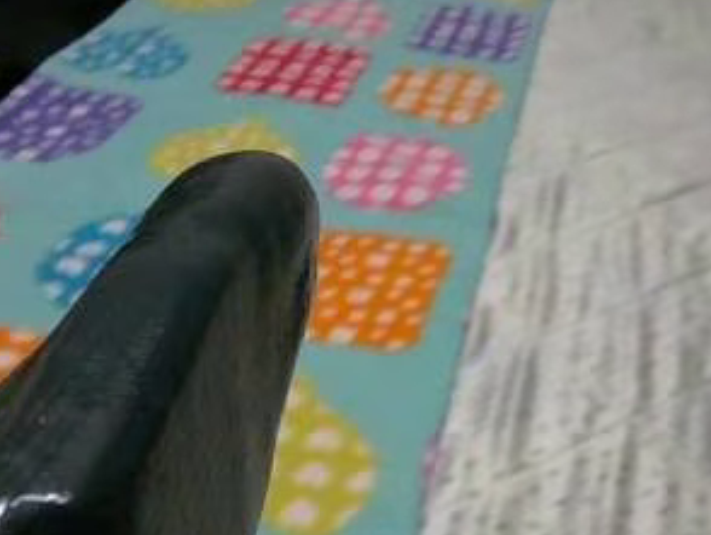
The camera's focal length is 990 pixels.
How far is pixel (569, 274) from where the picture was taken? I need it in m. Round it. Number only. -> 0.76
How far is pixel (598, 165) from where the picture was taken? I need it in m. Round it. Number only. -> 0.89
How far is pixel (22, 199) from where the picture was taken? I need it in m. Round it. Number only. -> 0.84
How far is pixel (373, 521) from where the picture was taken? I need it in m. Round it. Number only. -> 0.57
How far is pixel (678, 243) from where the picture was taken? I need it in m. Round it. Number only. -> 0.79
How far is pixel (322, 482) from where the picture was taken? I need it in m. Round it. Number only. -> 0.59
